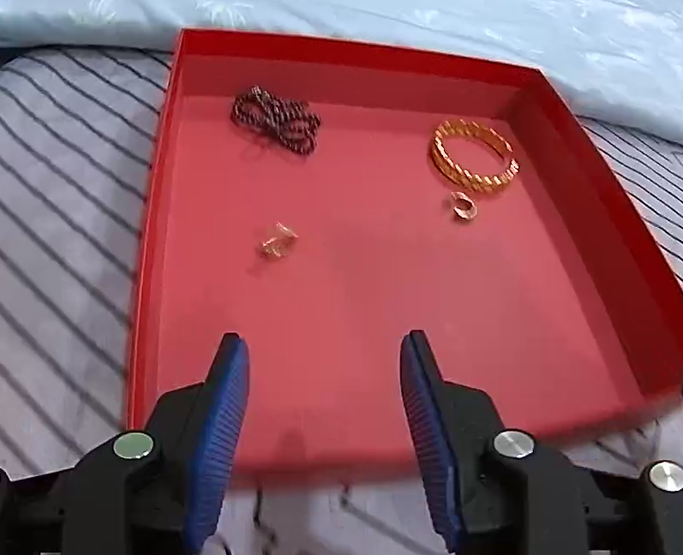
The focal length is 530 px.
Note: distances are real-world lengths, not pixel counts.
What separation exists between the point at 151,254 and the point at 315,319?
79mm

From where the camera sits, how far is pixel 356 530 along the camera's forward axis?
7.20 inches

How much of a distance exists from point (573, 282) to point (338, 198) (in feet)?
0.460

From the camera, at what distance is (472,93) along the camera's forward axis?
1.097 ft

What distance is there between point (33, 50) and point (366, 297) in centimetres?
29.6

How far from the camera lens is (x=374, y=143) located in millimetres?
313

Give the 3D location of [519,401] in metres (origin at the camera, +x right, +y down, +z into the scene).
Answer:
(0.081, 0.058, 0.227)

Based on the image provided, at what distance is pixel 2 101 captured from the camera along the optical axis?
0.266m

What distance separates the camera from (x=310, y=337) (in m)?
0.227

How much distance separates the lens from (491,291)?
0.263m

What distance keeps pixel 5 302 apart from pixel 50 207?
0.191ft

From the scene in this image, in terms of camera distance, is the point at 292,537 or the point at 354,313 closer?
the point at 292,537

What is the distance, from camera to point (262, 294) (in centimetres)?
23.5

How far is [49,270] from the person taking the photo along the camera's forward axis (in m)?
0.215

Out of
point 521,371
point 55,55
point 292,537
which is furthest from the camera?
point 55,55

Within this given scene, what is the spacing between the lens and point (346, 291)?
24.5cm

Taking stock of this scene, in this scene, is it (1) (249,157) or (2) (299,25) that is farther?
(2) (299,25)

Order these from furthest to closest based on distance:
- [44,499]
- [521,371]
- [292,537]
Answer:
[521,371] > [292,537] > [44,499]

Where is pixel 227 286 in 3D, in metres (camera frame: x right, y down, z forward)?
(-0.051, 0.005, 0.232)

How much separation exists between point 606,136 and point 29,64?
442 mm

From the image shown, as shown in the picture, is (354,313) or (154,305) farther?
(354,313)

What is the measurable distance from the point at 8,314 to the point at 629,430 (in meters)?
0.291

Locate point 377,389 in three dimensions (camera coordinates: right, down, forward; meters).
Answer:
(0.015, 0.047, 0.218)
